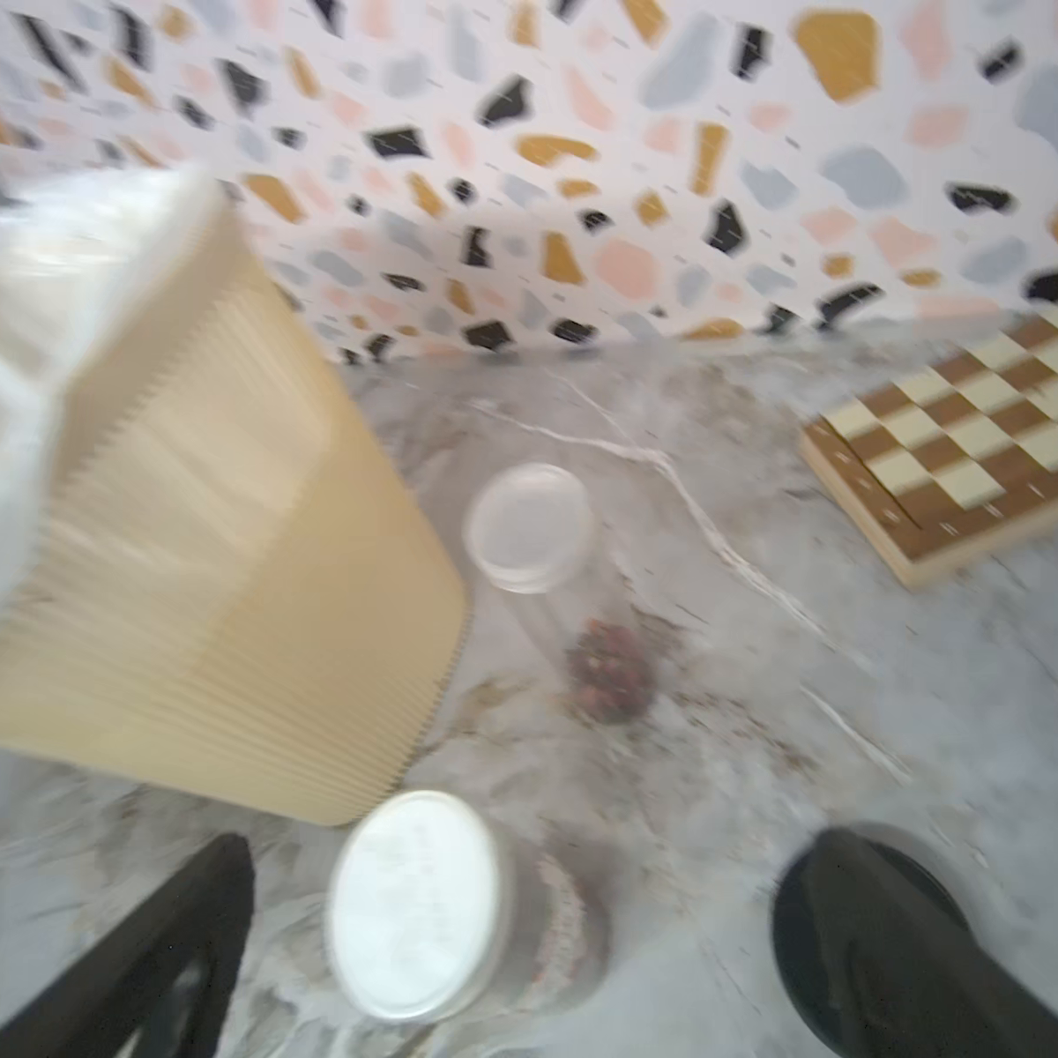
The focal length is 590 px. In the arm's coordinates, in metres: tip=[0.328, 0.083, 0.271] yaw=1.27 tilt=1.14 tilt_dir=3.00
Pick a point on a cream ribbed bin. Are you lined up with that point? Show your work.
Cream ribbed bin: at (219, 648)
Going straight down, the gripper lands at: (707, 967)
Error right in the image: about -0.174 m
Error up in the image: about 0.099 m
Image right, in the arm's axes = (cos(yaw), sin(yaw)) = (cos(1.27), sin(1.27)) = (0.296, 0.955)
Image up, in the arm's axes = (-sin(yaw), cos(yaw)) = (-0.955, 0.296)
Move = error right * image right + error up * image up = -0.174 * (0.296, 0.955) + 0.099 * (-0.955, 0.296) = (-0.146, -0.137) m
Goal = tip + move = (0.328, 0.083) + (-0.146, -0.137) = (0.182, -0.054) m
Length of the move = sqrt((-0.146)^2 + (-0.137)^2) = 0.200 m
Lined up (within 0.02 m)? 0.200 >= 0.02, so no
